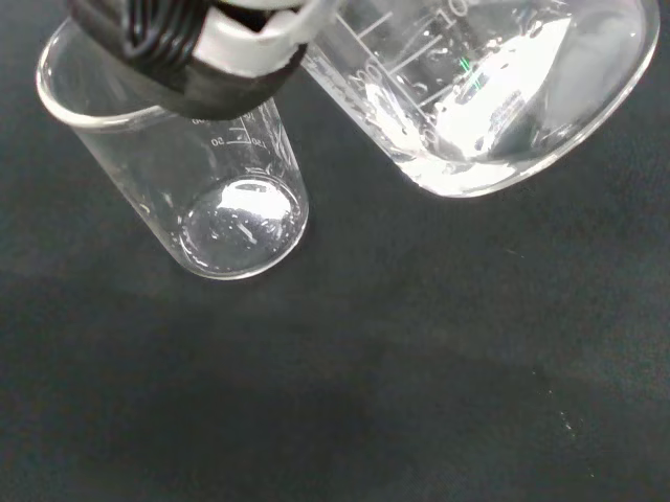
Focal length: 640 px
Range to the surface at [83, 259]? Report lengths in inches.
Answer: Approximately 10.9 in.
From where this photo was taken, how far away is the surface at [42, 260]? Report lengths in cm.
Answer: Approximately 27.9 cm.
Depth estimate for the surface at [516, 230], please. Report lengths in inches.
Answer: Approximately 9.8 in.
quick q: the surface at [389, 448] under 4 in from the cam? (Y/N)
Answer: N.
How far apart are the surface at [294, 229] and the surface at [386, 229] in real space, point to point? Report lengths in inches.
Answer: Approximately 1.5 in.
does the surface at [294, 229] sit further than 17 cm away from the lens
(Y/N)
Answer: Y.
